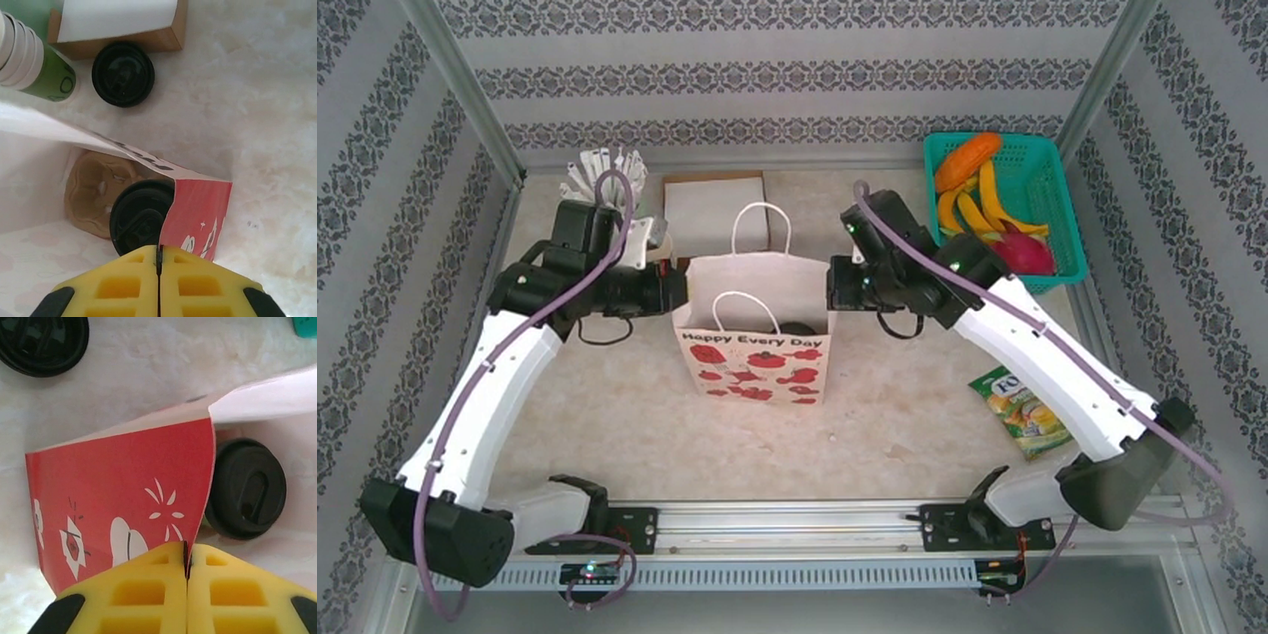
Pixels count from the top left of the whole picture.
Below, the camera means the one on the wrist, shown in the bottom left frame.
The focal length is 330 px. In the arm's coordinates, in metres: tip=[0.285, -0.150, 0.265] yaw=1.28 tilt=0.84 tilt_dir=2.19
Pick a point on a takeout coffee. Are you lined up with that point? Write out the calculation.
Takeout coffee: at (245, 487)
Spot straight below the gripper: (116, 541)
Gap right in the image ~ 0.135 m
Gap up in the image ~ 0.027 m
Image right, in the arm's axes = (cos(yaw), sin(yaw)) = (cos(1.28), sin(1.28)) = (0.287, 0.958)
Image up, in the arm's axes = (-sin(yaw), cos(yaw)) = (-0.958, 0.287)
Move = gap right * image right + gap up * image up = 0.135 * (0.287, 0.958) + 0.027 * (-0.958, 0.287) = (0.013, 0.137) m
Target = tip + move = (0.285, -0.150) + (0.013, 0.137) = (0.298, -0.013) m
Distance to move = sqrt(0.013**2 + 0.137**2) = 0.138 m
Lined up (within 0.02 m)? 0.138 >= 0.02, so no
